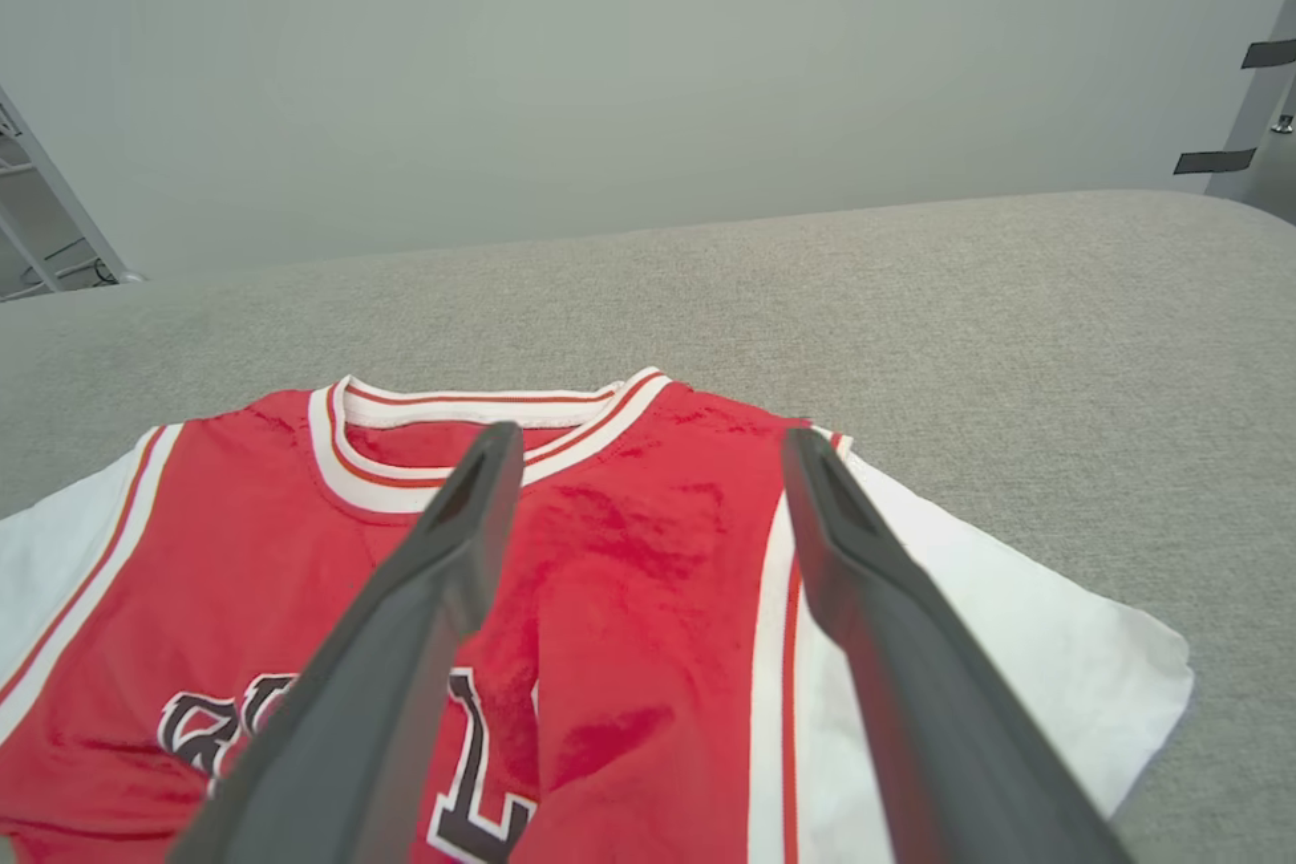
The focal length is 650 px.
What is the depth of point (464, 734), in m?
0.191
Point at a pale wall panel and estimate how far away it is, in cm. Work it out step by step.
Position in the image: (576, 69)
Opposite edges: (5, 91), (1246, 91)
Size in pixels = 1246 - 5 = 1241 px
Real size ≈ 117.3 cm
Distance from the camera = focal length · real size / size in pixels = 650 · 117.3 / 1241 = 61.4 cm
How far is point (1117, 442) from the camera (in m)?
0.246
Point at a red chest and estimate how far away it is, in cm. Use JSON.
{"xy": [219, 532], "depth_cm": 25.8}
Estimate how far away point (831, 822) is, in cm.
16.7
